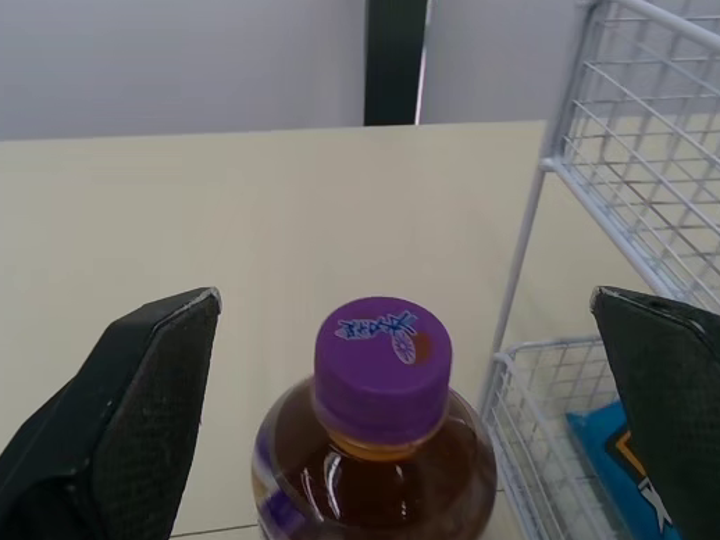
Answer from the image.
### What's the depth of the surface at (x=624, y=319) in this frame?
~9.2cm.

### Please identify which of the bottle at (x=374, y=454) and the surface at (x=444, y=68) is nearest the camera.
The bottle at (x=374, y=454).

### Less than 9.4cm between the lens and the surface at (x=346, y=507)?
No.

